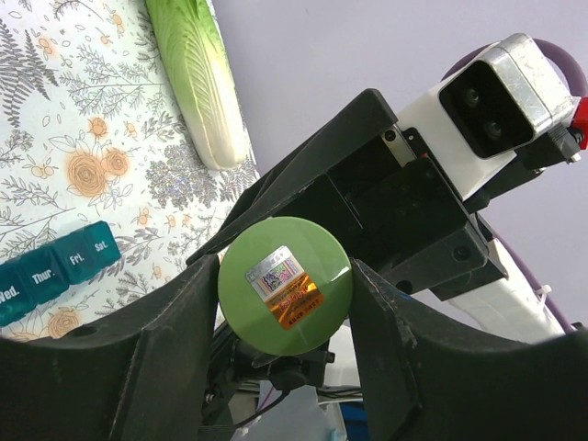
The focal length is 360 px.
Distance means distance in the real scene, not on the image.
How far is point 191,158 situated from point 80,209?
197 millimetres

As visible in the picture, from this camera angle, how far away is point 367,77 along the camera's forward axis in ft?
2.035

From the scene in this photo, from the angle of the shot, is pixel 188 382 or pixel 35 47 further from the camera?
pixel 35 47

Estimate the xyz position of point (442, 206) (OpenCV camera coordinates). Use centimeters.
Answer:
(7.9, -0.9, 18.3)

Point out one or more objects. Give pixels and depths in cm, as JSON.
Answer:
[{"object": "cabbage", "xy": [197, 83], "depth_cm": 46.1}]

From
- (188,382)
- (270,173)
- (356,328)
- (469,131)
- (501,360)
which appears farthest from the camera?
(270,173)

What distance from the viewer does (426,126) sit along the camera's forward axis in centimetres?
18.7

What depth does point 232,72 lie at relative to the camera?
68.7 centimetres

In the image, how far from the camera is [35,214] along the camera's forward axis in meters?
0.296

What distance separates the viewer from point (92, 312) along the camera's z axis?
328mm

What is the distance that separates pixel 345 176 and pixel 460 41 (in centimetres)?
50.4

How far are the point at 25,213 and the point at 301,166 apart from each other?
0.246 m

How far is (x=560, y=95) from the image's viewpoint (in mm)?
144

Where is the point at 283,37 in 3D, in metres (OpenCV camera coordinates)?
(-0.006, -0.335, 0.643)

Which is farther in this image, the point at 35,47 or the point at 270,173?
the point at 35,47

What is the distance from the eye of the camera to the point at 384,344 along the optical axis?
0.290ft

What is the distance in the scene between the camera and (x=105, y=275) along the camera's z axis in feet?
1.141

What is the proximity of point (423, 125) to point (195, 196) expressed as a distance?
367 millimetres
